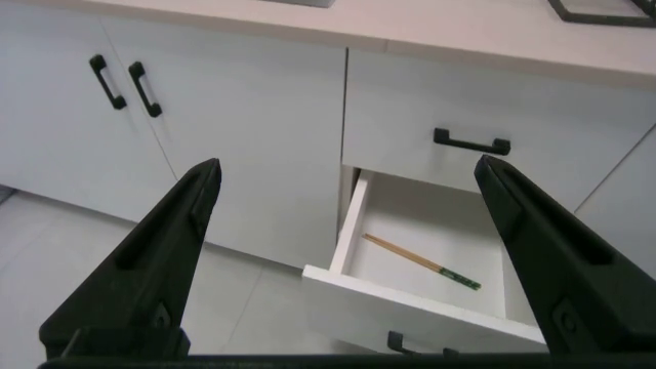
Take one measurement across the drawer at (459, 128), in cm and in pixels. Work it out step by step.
True size ≈ 37.4 cm
Edge pixels: (345, 112), (626, 153)
Apparent size = sqrt((626 - 345)^2 + (153 - 112)^2) = 284 px
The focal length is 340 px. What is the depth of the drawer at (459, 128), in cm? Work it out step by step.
Distance from the camera = focal length * true size / apparent size = 340 * 37.4 / 284 = 44.8 cm
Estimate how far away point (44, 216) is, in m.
1.147
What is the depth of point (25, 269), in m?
1.038
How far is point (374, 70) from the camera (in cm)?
44.5
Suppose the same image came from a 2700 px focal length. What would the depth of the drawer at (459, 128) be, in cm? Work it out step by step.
Distance from the camera = focal length * true size / apparent size = 2700 * 37.4 / 284 = 355.6 cm
